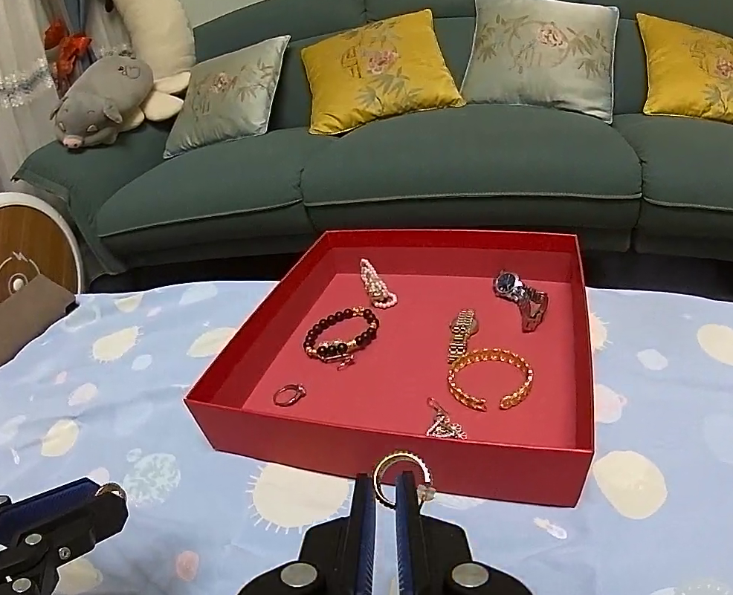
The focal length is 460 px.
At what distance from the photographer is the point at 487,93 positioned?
115.1 centimetres

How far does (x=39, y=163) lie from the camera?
3.842ft

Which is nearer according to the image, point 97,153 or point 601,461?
point 601,461

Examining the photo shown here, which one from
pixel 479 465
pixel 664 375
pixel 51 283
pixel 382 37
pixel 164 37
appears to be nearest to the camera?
pixel 479 465

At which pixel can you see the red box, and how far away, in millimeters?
[324,449], 249 millimeters

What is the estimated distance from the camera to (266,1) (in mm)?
1452

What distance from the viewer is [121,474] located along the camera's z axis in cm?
29.3

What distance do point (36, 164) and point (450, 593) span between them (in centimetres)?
163.9

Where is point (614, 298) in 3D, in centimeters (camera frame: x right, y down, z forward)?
(21.7, -0.6, 36.2)

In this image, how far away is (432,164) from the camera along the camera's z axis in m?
0.89

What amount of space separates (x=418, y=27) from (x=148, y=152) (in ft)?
3.15

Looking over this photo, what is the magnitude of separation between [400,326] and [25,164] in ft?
4.97

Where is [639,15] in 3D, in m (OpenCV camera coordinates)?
(0.803, -0.907, 1.021)

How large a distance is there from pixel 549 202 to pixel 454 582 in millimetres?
859

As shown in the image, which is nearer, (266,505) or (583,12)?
(266,505)

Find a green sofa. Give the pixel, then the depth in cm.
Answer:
[459,175], 86.7 cm

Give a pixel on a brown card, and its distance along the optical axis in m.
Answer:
(13, 331), 0.522 m

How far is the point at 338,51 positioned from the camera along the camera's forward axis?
1.24 meters

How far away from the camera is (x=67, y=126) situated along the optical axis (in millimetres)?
1129

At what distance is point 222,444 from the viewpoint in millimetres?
289
